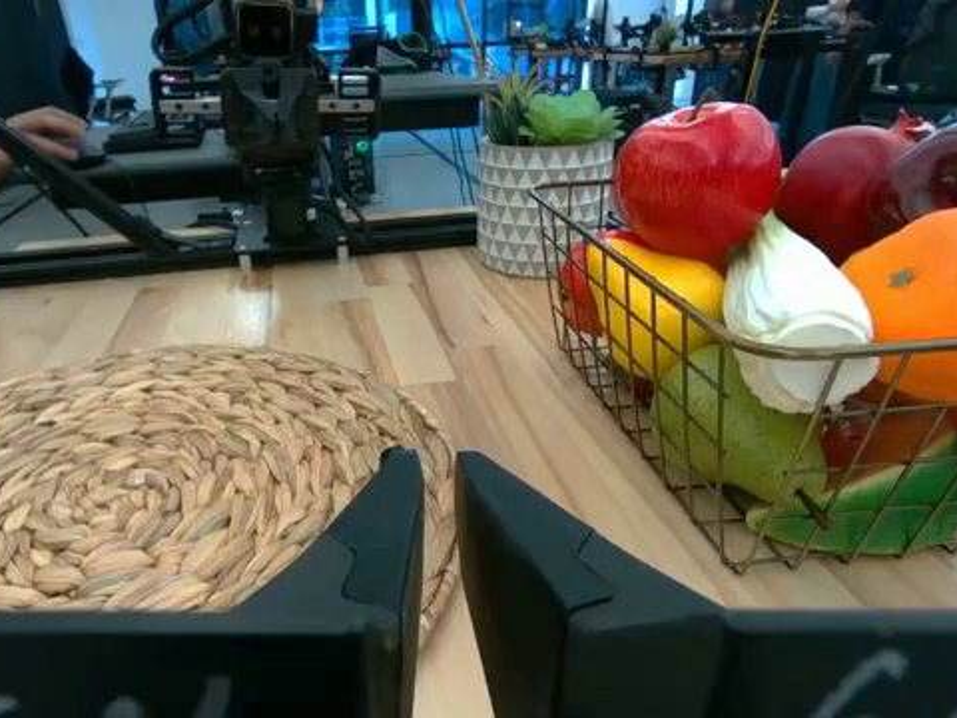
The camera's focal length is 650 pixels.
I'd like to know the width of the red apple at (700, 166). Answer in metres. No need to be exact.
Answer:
Something like 0.08 metres.
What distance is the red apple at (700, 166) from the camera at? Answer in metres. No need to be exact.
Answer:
It's about 0.32 metres away.
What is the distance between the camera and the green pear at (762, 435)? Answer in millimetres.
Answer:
Depth: 285 millimetres.
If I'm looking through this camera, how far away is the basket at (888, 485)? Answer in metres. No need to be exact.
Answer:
That's 0.28 metres.
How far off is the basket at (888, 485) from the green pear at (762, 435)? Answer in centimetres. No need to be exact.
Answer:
About 6 centimetres, straight-line.
